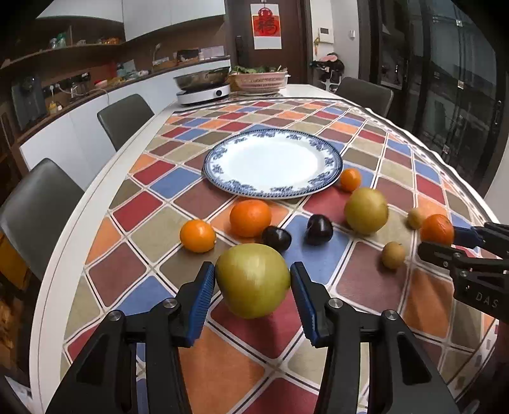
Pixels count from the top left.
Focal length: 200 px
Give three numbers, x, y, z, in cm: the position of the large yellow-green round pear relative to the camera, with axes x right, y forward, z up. (0.1, 9.8, -3.3)
